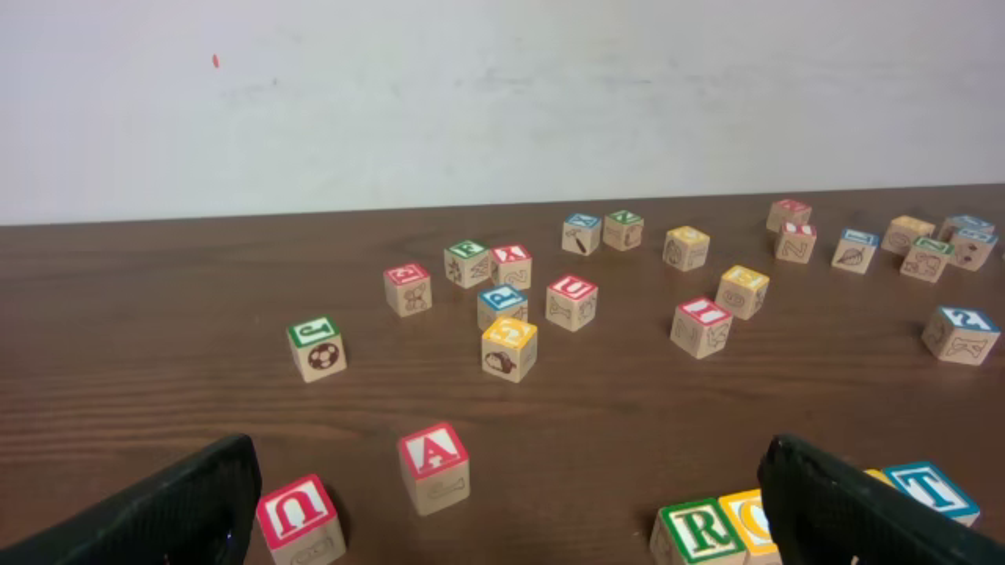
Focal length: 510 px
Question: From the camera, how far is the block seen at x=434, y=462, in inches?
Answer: 10.3 in.

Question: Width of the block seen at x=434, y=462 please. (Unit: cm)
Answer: 3.4 cm.

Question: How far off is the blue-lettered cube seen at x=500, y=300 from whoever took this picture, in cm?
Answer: 38.6 cm.

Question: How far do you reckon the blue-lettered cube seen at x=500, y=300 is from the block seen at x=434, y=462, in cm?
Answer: 15.1 cm.

